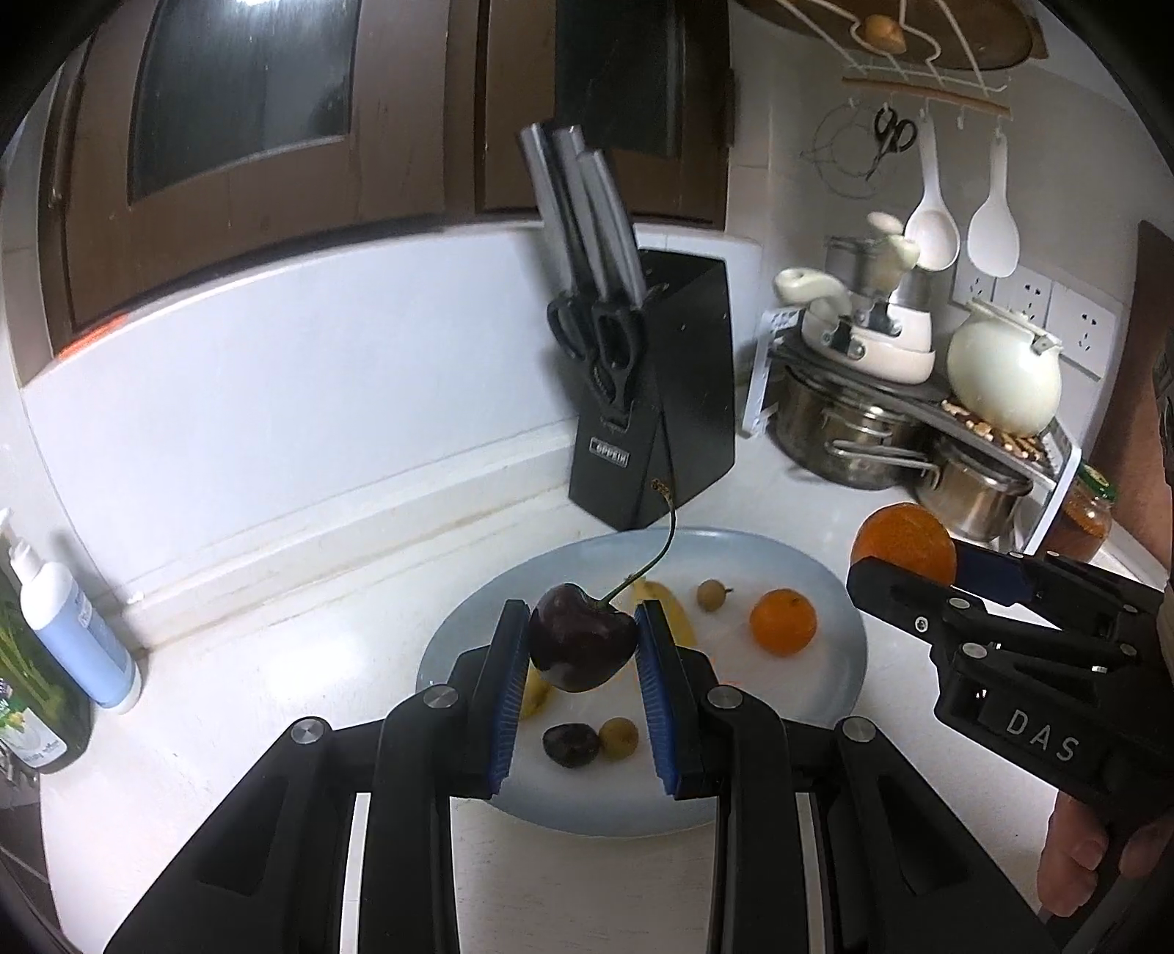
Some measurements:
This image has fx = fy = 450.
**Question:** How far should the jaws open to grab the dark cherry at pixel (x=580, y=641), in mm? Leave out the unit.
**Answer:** 26

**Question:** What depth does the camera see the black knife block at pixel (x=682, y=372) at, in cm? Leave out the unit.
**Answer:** 32.9

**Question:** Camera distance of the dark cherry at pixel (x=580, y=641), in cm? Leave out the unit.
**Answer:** 10.1

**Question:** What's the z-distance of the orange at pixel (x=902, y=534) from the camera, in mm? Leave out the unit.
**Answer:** 129

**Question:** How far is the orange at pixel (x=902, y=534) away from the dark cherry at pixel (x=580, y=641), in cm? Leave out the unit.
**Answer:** 11.9

